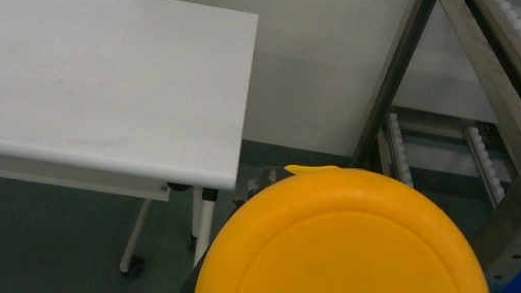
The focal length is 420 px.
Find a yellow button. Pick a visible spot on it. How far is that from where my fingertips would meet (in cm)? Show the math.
Where the fingertips would meet: pixel (304, 228), depth ≈ 10.1 cm
Yellow button: pixel (338, 268), depth ≈ 6.1 cm
Ahead = object depth - fingertip depth = 6.1 - 10.1 = -4.0 cm
Right of the fingertips ≈ 0.2 cm
Down from the fingertips ≈ -0.3 cm
Distance = sqrt(ahead^2 + right^2 + down^2) = sqrt((-4.0)^2 + 0.2^2 + (-0.3)^2) = 4.0 cm
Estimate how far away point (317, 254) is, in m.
0.063
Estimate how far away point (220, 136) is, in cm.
52.4
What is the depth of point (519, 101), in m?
0.633
